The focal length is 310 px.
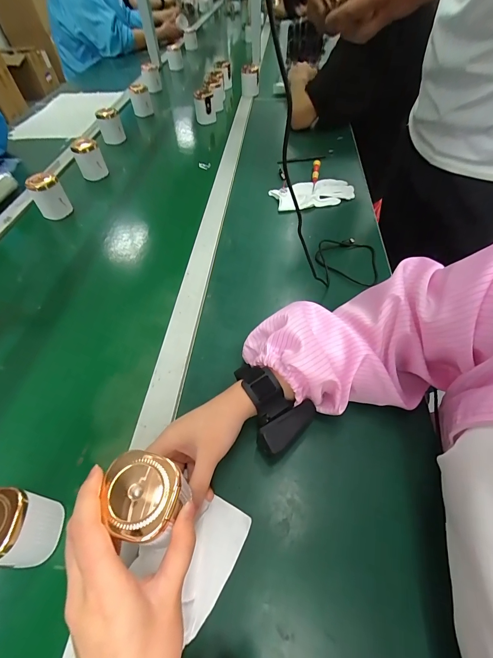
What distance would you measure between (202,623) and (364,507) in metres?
0.18

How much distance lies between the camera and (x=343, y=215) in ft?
2.02

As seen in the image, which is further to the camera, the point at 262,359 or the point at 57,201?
the point at 57,201

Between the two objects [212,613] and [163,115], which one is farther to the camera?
[163,115]

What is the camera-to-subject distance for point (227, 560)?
0.28 meters

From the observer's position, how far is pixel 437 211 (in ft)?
2.09

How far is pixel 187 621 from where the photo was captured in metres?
0.26

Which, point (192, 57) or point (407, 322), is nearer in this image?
point (407, 322)

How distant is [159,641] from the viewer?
18.1cm

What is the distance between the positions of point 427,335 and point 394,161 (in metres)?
0.82

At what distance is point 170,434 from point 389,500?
0.23 metres

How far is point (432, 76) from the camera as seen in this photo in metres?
0.52

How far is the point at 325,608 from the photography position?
0.869ft

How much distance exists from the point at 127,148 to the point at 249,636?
3.509 feet

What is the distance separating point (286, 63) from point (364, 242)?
942mm

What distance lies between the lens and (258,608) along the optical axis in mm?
262

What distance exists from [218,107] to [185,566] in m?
1.08

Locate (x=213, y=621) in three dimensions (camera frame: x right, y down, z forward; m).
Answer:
(-0.027, 0.243, 0.257)

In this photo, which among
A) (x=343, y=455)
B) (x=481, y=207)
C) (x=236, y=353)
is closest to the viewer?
(x=343, y=455)

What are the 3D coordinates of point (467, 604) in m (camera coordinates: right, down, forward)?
(0.143, 0.178, 0.200)

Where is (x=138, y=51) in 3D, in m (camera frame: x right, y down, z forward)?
(-0.495, -1.274, 1.425)

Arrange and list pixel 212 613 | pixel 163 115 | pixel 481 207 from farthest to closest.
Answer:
1. pixel 163 115
2. pixel 481 207
3. pixel 212 613

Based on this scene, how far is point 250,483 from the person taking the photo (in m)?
0.32
